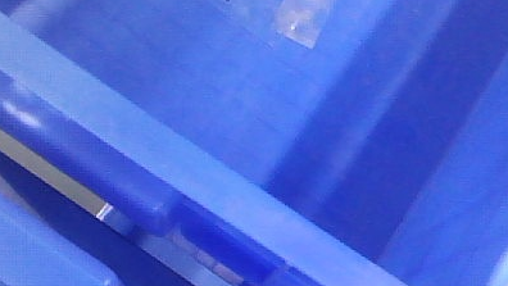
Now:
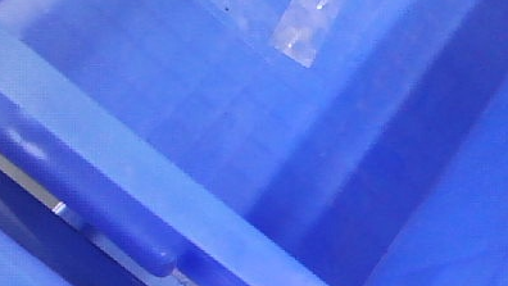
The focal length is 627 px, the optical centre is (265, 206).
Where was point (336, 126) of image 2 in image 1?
[344, 102]
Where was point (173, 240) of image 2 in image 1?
[165, 193]
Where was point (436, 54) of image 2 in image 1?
[441, 24]
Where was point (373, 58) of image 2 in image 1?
[377, 33]
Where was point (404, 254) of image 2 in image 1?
[418, 218]
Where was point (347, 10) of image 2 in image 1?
out of view
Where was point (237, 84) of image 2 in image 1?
[243, 69]
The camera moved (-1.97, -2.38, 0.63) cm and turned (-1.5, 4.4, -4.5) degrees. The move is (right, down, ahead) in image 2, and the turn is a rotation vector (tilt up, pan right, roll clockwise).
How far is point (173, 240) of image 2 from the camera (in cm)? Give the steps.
Same point in image 1: (165, 193)
Lens distortion: small
Without the rotation = (165, 193) rotated by (1.5, -4.4, 4.5) degrees = (117, 166)
Disparity in y = 166 - 240 = -74 px
Pixels from centre = 166 - 206 = -40 px
Depth = (focal length * move down - pixels from centre * move ahead) / disparity = (627 * (-2.38) - (-40) * 0.63) / (-74) = (-1492.26 - (-25.2)) / (-74) = -1467.06 / (-74) = 19.8 cm
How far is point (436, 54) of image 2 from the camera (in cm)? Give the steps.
Same point in image 1: (441, 24)
Lens distortion: small
Without the rotation = (441, 24) rotated by (1.5, -4.4, 4.5) degrees = (405, 22)
Disparity in y = 22 - 54 = -32 px
Pixels from centre = 22 - 206 = -184 px
Depth = (focal length * move down - pixels from centre * move ahead) / disparity = (627 * (-2.38) - (-184) * 0.63) / (-32) = (-1492.26 - (-115.92)) / (-32) = -1376.34 / (-32) = 43.0 cm
